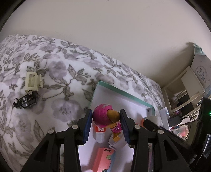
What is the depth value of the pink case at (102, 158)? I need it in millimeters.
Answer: 121
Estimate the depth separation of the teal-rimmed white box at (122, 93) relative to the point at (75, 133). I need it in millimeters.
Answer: 171
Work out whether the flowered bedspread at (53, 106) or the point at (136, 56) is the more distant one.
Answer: point at (136, 56)
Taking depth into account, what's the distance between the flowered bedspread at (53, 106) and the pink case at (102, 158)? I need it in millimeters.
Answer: 158
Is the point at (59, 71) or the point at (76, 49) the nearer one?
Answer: point at (59, 71)
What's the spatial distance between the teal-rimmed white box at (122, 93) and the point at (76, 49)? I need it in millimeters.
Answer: 252
